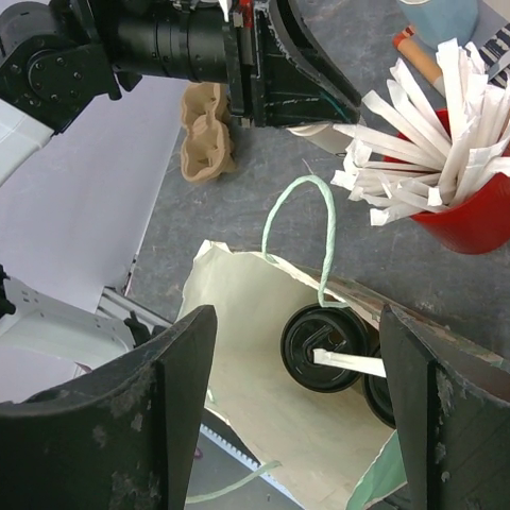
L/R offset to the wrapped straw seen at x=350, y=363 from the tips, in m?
Right by 0.040 m.
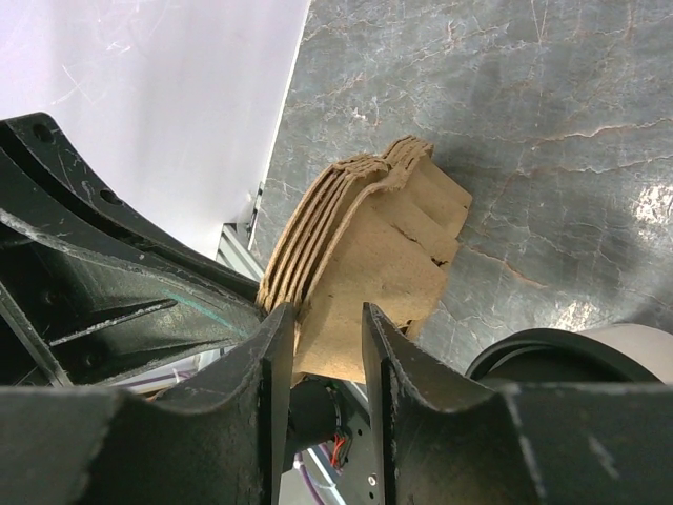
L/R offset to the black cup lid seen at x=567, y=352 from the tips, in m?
Right by 0.084 m.
